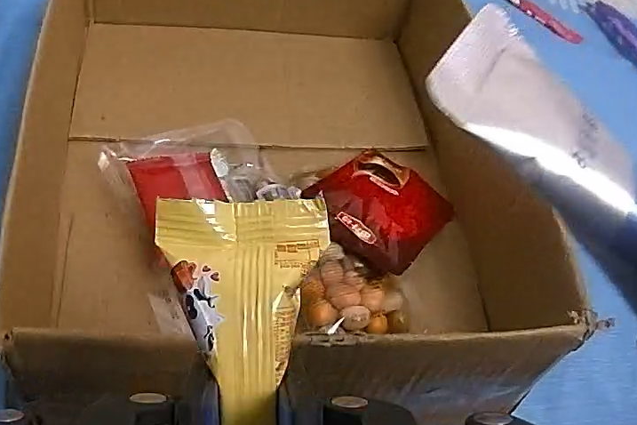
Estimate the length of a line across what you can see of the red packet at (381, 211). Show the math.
Real size ≈ 7.9 cm
Edge pixels: (335, 169), (423, 250)
Apparent size = √((423 − 335)² + (250 − 169)²) = 120 px
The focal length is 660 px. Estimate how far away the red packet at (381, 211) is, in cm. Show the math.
Depth = focal length × real size ÷ apparent size = 660 × 7.9 ÷ 120 = 43.5 cm
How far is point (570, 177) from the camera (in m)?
0.124
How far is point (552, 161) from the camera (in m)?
0.124
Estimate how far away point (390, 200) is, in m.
0.428
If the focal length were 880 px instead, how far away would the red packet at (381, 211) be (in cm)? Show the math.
Depth = focal length × real size ÷ apparent size = 880 × 7.9 ÷ 120 = 57.9 cm
